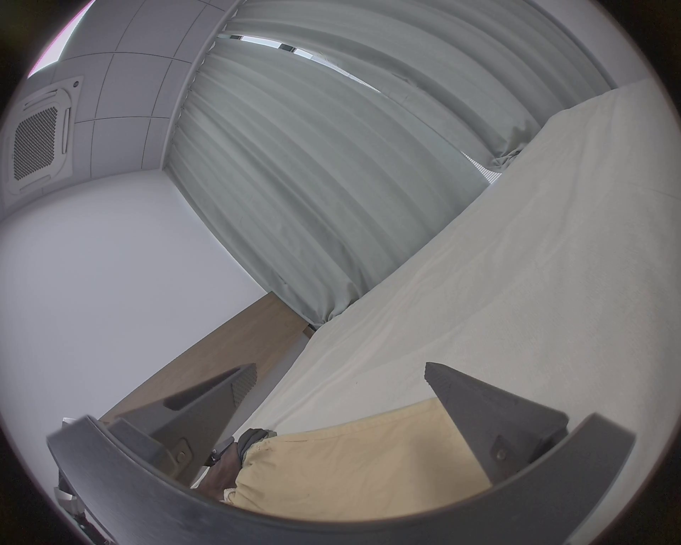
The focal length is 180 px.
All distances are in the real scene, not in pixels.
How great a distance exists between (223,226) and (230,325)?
811mm

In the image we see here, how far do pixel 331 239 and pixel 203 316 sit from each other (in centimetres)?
97.3

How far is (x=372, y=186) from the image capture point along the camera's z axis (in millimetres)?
870

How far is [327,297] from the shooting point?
4.072 feet

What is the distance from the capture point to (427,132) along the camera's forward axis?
67.0cm

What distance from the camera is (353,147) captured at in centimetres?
81.8

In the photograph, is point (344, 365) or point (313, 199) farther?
point (313, 199)

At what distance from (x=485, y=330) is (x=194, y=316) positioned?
1374 millimetres

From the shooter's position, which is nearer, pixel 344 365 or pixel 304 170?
pixel 344 365

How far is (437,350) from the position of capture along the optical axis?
0.25 metres

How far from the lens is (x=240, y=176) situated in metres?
1.13

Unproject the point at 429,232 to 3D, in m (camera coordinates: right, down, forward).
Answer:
(0.456, -0.204, 0.867)

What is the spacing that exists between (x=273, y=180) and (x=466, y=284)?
115.8cm

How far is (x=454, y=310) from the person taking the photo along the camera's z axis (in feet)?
0.97

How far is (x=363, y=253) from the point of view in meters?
1.04

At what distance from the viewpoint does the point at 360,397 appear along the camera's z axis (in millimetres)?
305

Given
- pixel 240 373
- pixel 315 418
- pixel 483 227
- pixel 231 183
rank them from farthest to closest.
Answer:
1. pixel 231 183
2. pixel 483 227
3. pixel 315 418
4. pixel 240 373

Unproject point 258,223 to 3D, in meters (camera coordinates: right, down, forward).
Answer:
(-0.574, -0.356, 1.221)

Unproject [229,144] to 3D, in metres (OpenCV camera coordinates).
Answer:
(-0.791, -0.919, 1.030)

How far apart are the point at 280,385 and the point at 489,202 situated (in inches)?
47.11

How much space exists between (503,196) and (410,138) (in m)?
0.51

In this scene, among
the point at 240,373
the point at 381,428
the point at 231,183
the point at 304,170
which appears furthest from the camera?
the point at 231,183

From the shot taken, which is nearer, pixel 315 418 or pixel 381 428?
pixel 381 428
